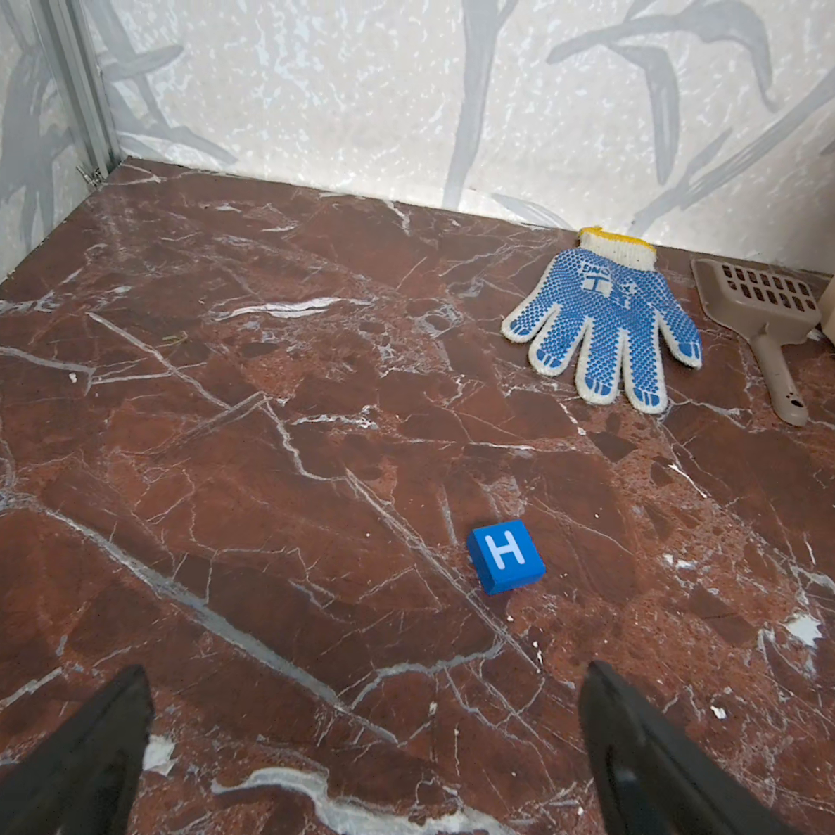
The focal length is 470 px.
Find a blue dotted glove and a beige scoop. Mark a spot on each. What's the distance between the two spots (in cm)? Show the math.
Blue dotted glove: at (606, 300), depth ≈ 41.1 cm
Beige scoop: at (760, 303), depth ≈ 39.9 cm
Difference in the image plane ≈ 12.5 cm
Depth difference = 41.1 − 39.9 = 1.2 cm
Distance = √(difference in the image plane² + depth difference²) = √(12.5² + 1.2²) = 12.6 cm
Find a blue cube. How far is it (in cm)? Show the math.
Pixel: (507, 561)
Opposite edges: (476, 566), (533, 544)
Span in pixels = √((533 − 476)² + (566 − 544)²) = 61 px
True span ≈ 3.3 cm
Depth = focal length × true span / span in pixels = 470 × 3.3 / 61 = 25.4 cm
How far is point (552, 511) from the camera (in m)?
0.285
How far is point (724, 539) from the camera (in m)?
0.284
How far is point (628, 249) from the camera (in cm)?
45.3
